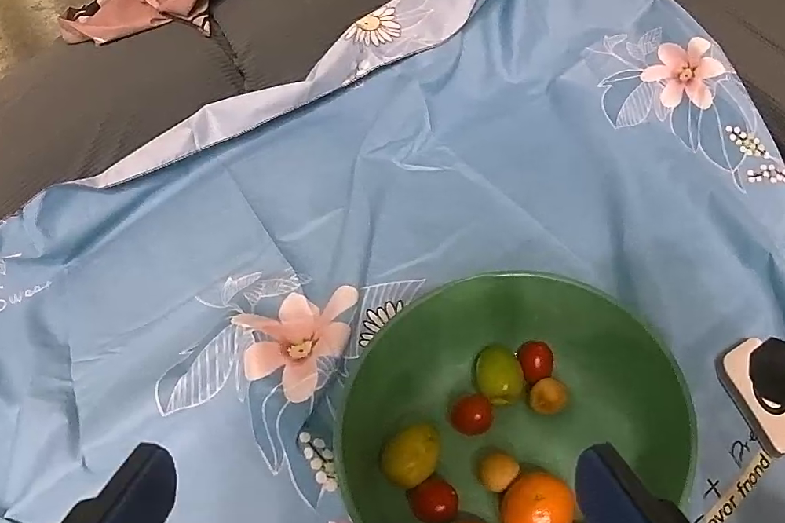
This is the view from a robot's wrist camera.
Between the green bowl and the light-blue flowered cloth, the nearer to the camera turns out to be the green bowl.
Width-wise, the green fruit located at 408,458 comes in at 4.2 cm.
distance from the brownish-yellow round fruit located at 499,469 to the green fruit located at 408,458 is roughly 5.8 cm
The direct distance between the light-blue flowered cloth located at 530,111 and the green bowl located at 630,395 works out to 38.3 cm.
